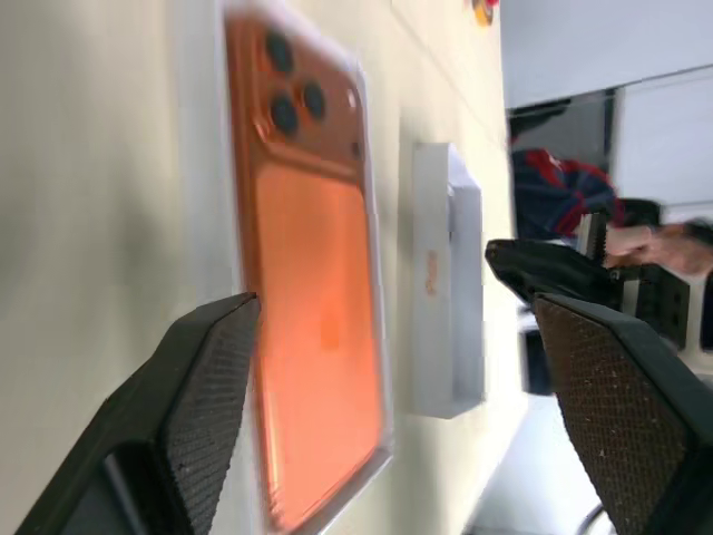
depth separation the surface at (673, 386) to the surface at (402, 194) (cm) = 24
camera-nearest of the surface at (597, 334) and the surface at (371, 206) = surface at (597, 334)
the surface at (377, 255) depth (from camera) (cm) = 23
